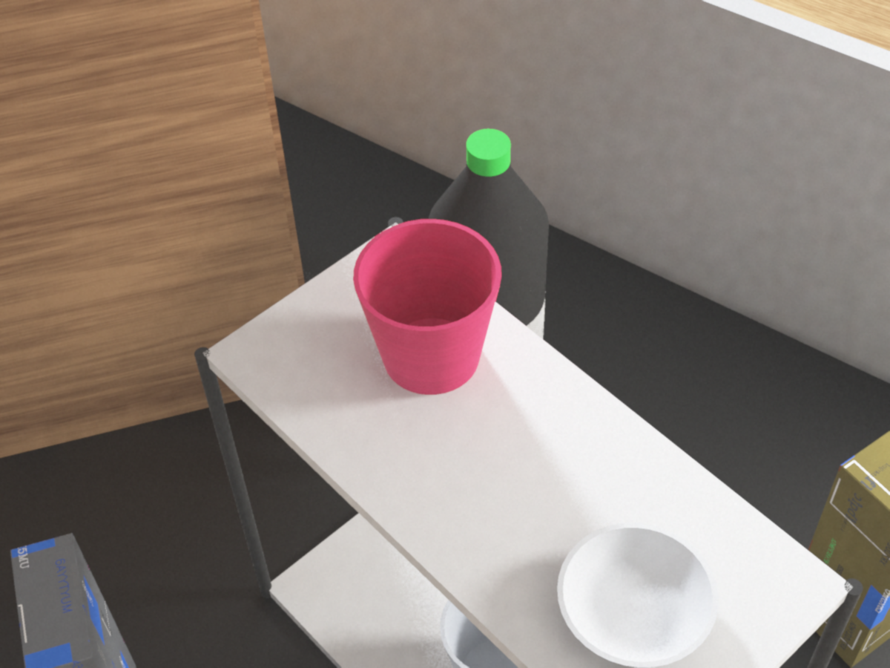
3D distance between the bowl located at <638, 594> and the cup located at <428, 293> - 22 cm.
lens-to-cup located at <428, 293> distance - 80 cm.
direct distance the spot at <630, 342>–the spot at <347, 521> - 30 cm.
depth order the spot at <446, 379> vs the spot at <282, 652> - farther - The spot at <282, 652>.
